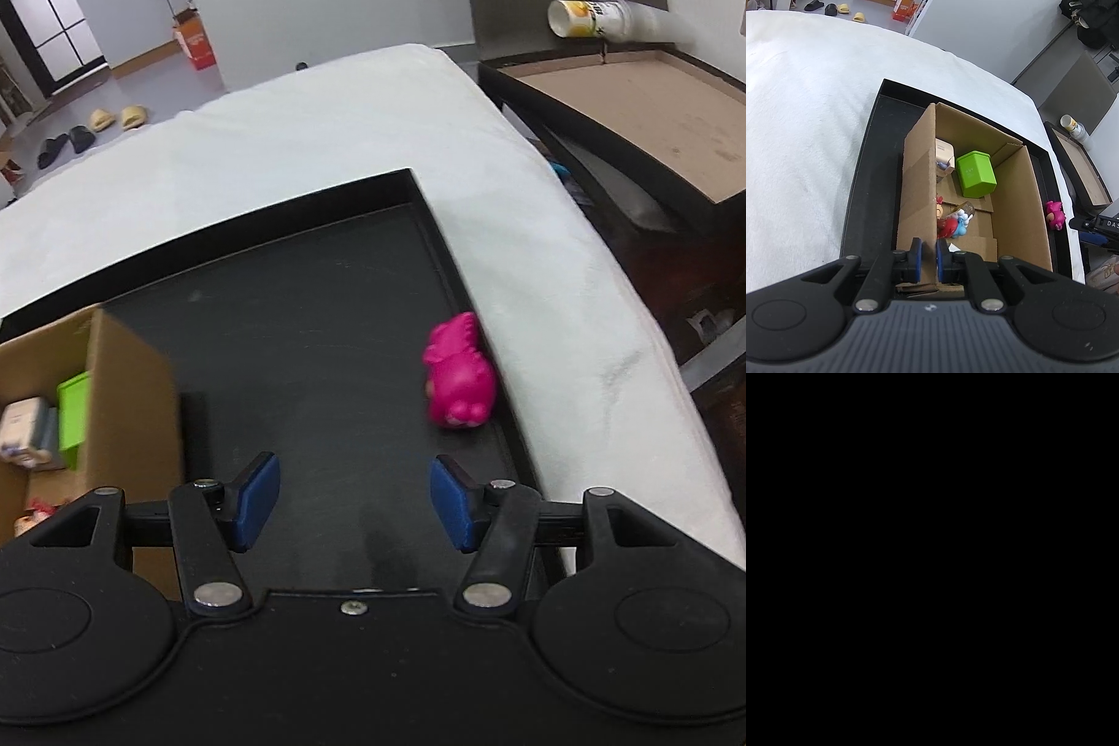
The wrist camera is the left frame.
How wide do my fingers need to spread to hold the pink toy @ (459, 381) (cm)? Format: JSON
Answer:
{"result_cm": 3.7}
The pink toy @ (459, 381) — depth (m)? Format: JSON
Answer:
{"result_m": 0.230}
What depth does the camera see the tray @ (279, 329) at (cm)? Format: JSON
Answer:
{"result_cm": 30.7}
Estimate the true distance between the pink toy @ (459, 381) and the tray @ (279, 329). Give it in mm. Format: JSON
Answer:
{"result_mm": 133}
